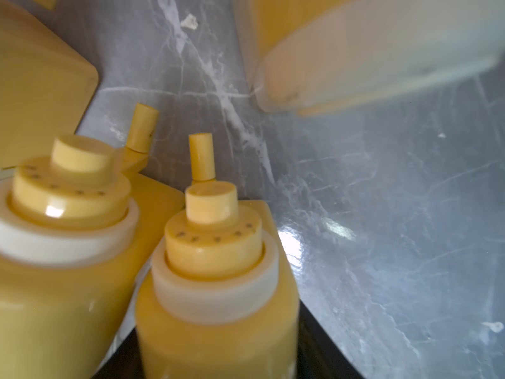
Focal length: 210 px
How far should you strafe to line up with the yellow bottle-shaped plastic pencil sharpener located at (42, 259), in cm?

4.2 to the left

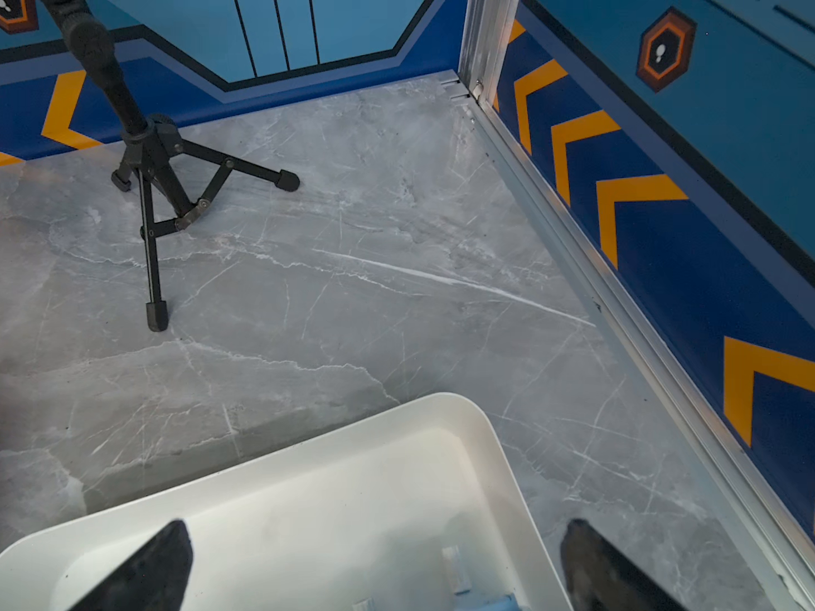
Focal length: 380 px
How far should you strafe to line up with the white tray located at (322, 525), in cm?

3.3 to the left

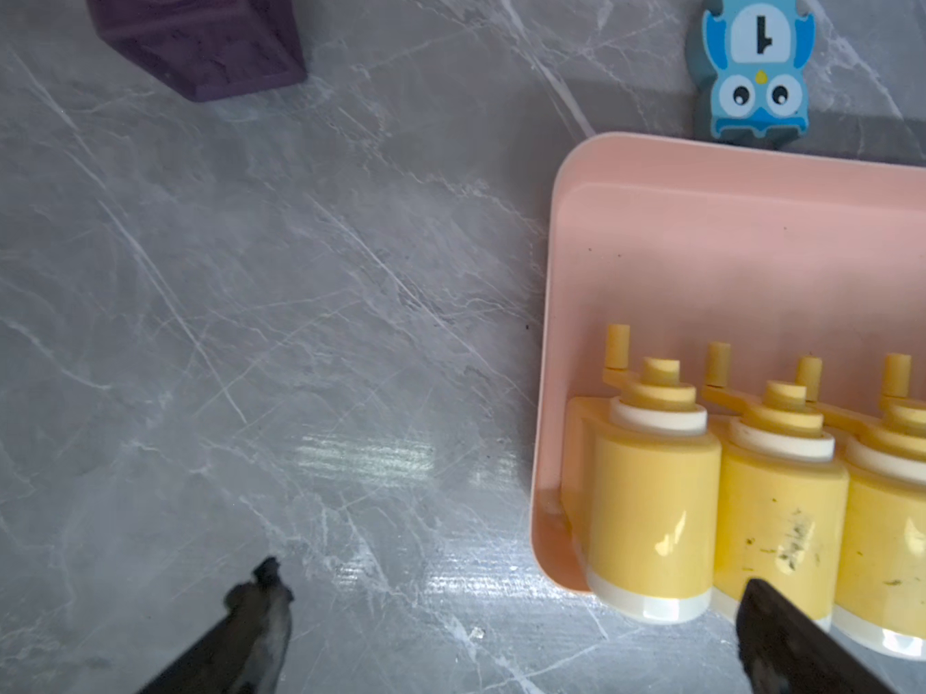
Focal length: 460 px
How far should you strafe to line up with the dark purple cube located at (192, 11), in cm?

11.8 to the left

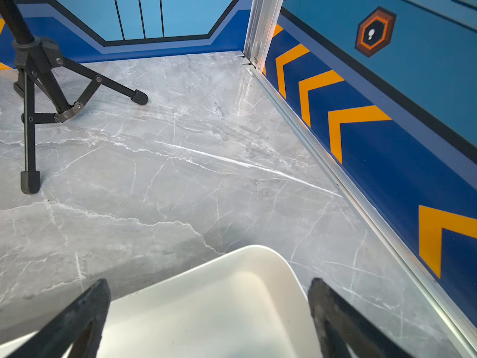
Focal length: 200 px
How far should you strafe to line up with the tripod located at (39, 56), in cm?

16.3 to the left

